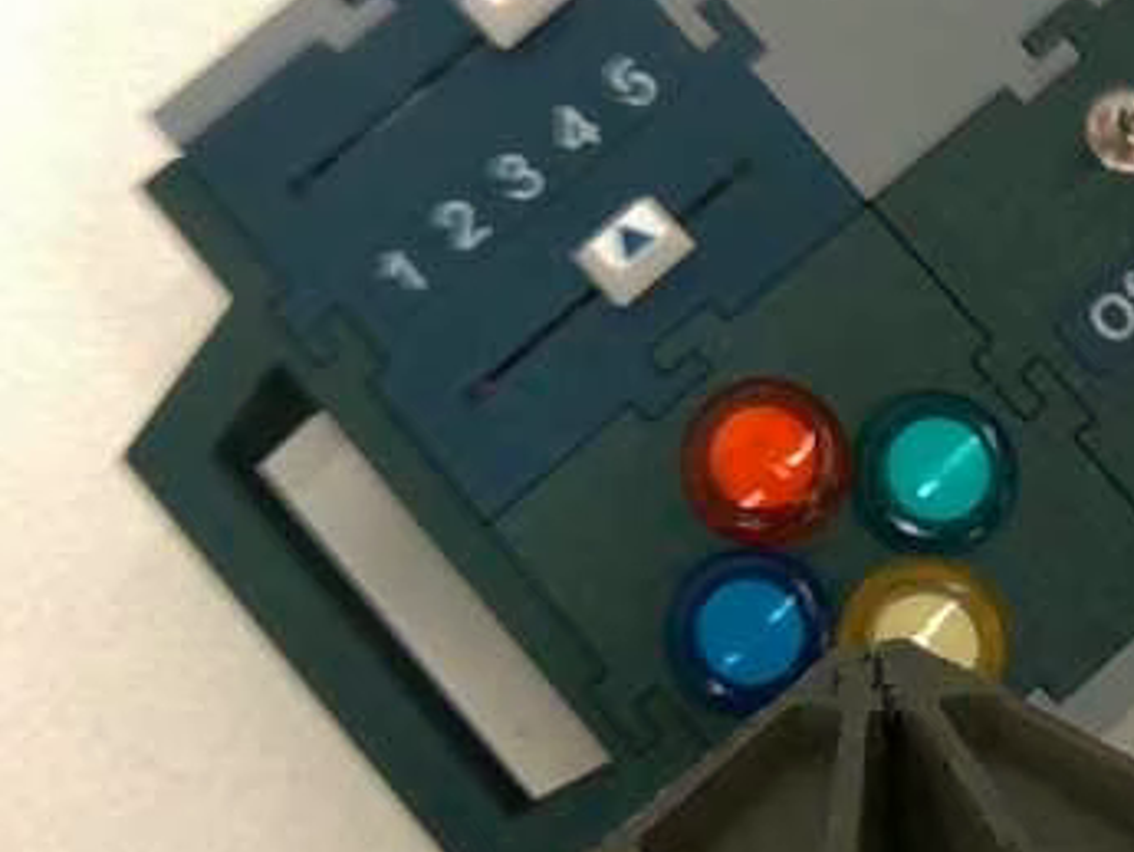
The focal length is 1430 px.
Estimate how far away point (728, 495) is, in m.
0.28
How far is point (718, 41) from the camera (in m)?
0.29
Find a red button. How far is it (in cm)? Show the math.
Position in the image: (770, 465)
Endpoints: (765, 379), (765, 544)
Size in the image = 544 - 379 = 165 px
True size: about 3.2 cm
Depth = focal length * true size / size in the image = 1430 * 3.2 / 165 = 27.7 cm
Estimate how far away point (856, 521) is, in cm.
28.3
